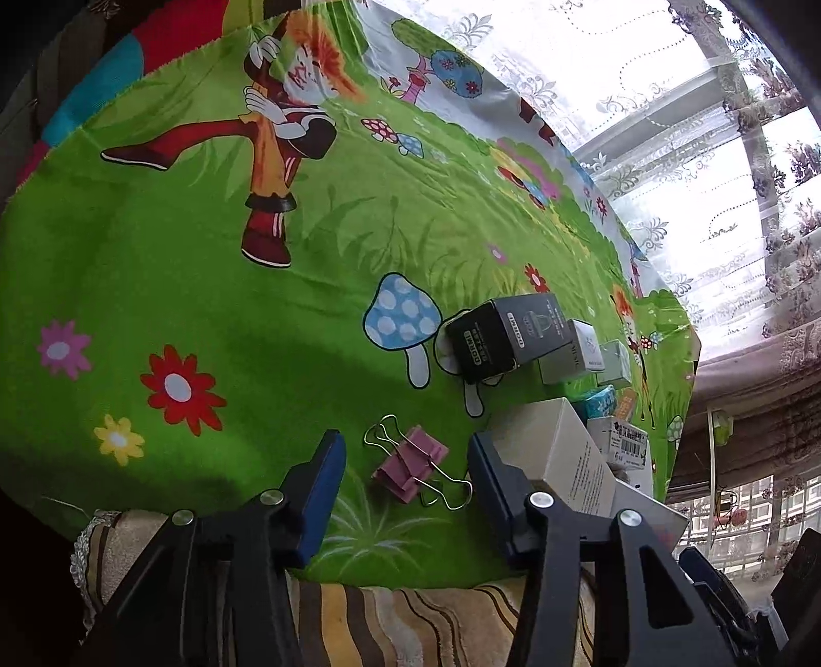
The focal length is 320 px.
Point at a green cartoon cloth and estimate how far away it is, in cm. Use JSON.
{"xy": [235, 267], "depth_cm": 12.3}
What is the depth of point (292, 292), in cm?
13.8
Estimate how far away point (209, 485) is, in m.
0.087
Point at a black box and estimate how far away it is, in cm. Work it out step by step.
Position in the image: (508, 332)
Edge pixels: (493, 299), (521, 364)
Size in the image = sqrt((521 - 493)^2 + (364 - 299)^2) = 71 px
True size ≈ 3.6 cm
Distance = focal length * true size / size in the image = 320 * 3.6 / 71 = 16.2 cm
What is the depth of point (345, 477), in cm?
12.7
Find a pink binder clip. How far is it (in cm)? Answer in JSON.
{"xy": [417, 454], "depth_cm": 13.0}
